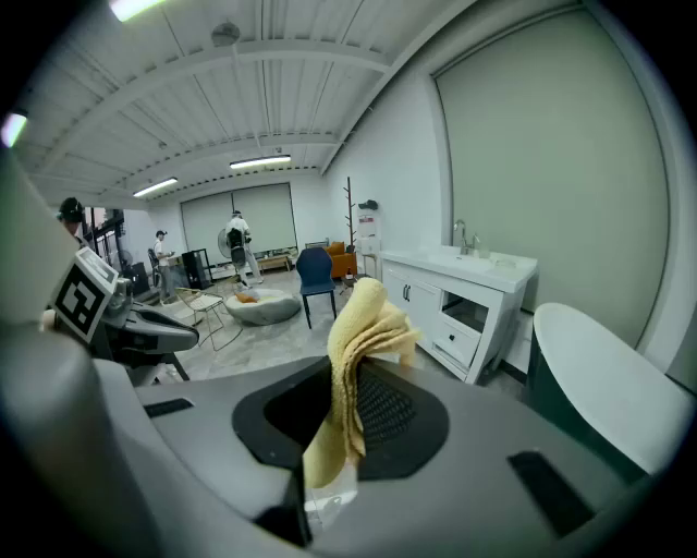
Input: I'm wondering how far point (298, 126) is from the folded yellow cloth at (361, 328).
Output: 11.8 ft
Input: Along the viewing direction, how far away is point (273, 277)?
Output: 12.9 ft
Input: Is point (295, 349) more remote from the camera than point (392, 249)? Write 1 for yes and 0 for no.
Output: 0
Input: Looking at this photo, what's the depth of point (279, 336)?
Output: 5.5 ft
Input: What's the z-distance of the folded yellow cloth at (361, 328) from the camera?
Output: 0.3 ft
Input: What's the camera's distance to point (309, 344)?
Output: 4.9 ft
